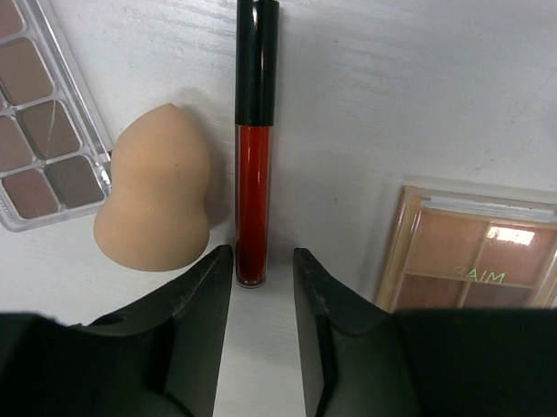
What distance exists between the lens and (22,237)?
0.498ft

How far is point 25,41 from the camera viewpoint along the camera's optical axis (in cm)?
11.9

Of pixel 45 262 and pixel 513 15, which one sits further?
pixel 45 262

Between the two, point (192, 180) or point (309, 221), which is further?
point (309, 221)

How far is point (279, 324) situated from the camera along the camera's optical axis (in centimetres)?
16.2

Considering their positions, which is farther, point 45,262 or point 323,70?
point 45,262

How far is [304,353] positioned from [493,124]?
102 mm

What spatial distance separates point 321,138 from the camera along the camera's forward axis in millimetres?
130

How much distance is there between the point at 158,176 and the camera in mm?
110

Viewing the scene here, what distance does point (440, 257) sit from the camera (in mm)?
140

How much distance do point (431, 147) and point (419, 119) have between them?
0.038 feet

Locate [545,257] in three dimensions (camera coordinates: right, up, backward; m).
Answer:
(0.105, -0.019, -0.138)

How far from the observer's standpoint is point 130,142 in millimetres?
110

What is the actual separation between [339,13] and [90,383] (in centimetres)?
11.9

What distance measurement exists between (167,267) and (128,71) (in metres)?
0.070

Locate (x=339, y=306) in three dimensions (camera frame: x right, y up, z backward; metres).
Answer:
(0.014, -0.023, -0.083)

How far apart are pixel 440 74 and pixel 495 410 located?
0.117 m

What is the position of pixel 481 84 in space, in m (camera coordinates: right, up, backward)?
(0.069, 0.042, -0.121)

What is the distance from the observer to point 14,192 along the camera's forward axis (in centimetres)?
14.1

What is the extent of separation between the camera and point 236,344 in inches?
6.61
